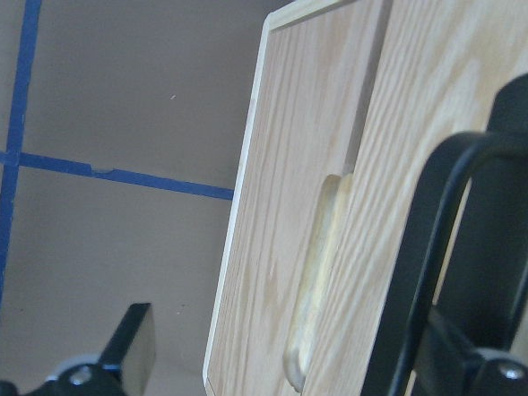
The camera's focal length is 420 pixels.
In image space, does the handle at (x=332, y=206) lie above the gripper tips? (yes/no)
yes

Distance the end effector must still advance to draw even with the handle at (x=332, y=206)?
approx. 73 mm

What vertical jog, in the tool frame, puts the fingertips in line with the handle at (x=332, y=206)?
up: 28 mm

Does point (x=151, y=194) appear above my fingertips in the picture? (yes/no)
yes

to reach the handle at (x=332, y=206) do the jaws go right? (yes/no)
yes

